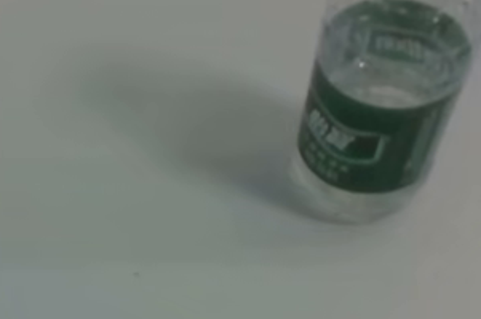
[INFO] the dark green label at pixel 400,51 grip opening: 5.3 centimeters
